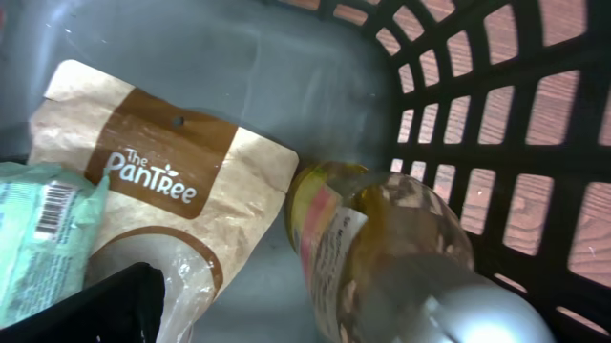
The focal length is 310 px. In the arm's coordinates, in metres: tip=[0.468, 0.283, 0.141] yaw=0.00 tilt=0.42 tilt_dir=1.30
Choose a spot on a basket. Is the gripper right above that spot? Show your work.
Basket: pixel (451, 87)
Spot straight below the gripper: (286, 219)
Offset right in the picture ≈ 0.076 m
Offset up in the picture ≈ 0.073 m
Picture right, in the arm's axes = (cos(yaw), sin(yaw)) = (cos(0.00), sin(0.00)) = (1.000, 0.000)
Picture up, in the arm's axes = (-sin(yaw), cos(yaw)) = (0.000, 1.000)
Move = offset right × picture right + offset up × picture up = 0.076 × (1.000, 0.000) + 0.073 × (0.000, 1.000) = (0.076, 0.073) m
Target = tip + move = (0.468, 0.283) + (0.076, 0.073) = (0.544, 0.356) m
Length of the move = √(0.076² + 0.073²) = 0.105 m
Lined up (within 0.02 m)? 0.105 ≥ 0.02, so no
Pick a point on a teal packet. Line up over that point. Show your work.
Teal packet: pixel (52, 201)
Spot straight below the gripper: (286, 219)
Offset right in the picture ≈ -0.120 m
Offset up in the picture ≈ 0.015 m
Picture right, in the arm's axes = (cos(yaw), sin(yaw)) = (cos(0.00), sin(0.00)) = (1.000, 0.000)
Picture up, in the arm's axes = (-sin(yaw), cos(yaw)) = (0.000, 1.000)
Move = offset right × picture right + offset up × picture up = -0.120 × (1.000, 0.000) + 0.015 × (0.000, 1.000) = (-0.120, 0.015) m
Target = tip + move = (0.468, 0.283) + (-0.120, 0.015) = (0.348, 0.298) m
Length of the move = √((-0.120)² + 0.015²) = 0.121 m
Lined up before the move (within 0.02 m)? 0.121 ≥ 0.02, so no
